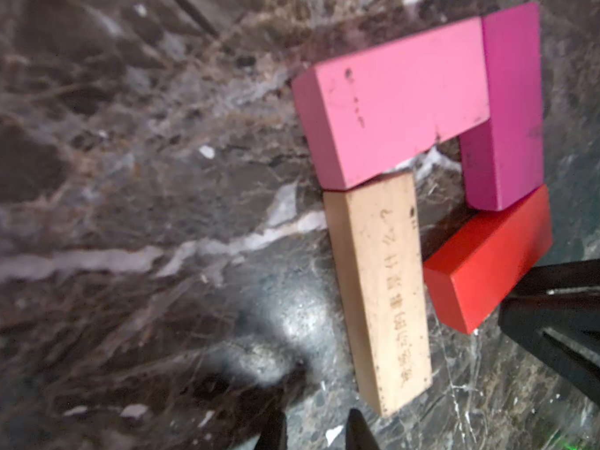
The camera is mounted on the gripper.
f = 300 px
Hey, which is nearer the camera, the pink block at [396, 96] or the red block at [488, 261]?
pink block
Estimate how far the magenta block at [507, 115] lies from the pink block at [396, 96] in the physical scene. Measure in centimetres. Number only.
5.1
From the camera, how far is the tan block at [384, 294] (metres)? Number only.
0.093
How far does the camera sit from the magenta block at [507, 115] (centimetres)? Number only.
10.4
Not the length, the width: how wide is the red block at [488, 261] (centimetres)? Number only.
3.2
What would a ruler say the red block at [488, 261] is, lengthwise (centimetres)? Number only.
6.4
